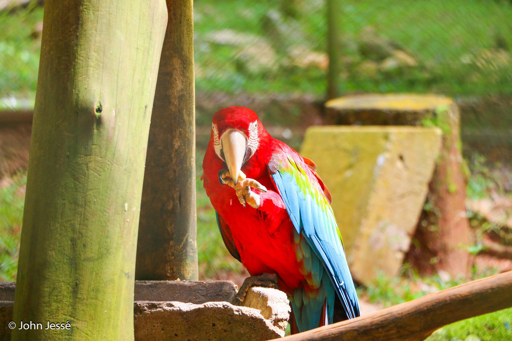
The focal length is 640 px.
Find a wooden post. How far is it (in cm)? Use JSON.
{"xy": [444, 184], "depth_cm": 211.4}
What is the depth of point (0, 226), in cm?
209.0
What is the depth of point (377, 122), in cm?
218.4
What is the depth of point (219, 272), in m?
2.055
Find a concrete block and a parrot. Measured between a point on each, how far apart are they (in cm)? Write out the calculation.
Concrete block: at (375, 189), depth ≈ 202.0 cm
Parrot: at (277, 218), depth ≈ 114.6 cm
Gap in the image plane ≈ 33.9 cm
Depth gap = 202.0 - 114.6 = 87.4 cm
Total distance = sqrt(gap in the image plane^2 + depth gap^2) = sqrt(33.9^2 + 87.4^2) = 93.7 cm
